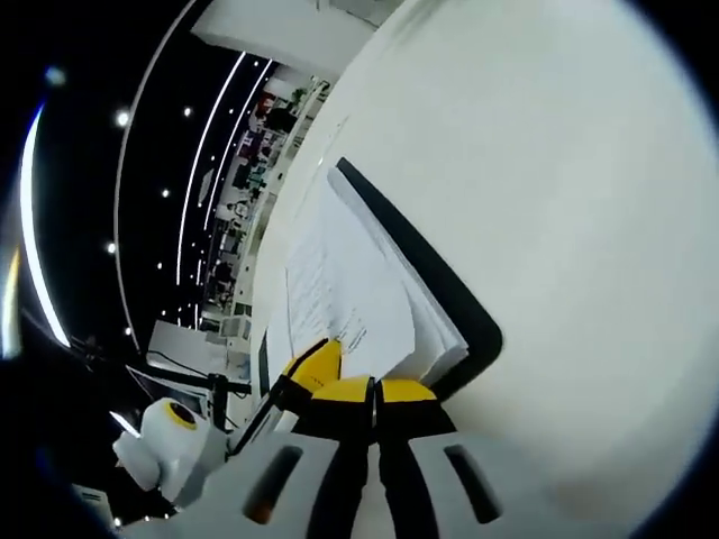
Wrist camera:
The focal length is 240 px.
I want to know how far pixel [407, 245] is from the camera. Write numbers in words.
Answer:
Fifteen centimetres.
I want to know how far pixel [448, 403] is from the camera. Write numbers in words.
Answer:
Ten centimetres.
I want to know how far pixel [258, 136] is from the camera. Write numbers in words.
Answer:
Three hundred ninety-six centimetres.
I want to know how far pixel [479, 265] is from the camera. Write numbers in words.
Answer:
Ten centimetres.
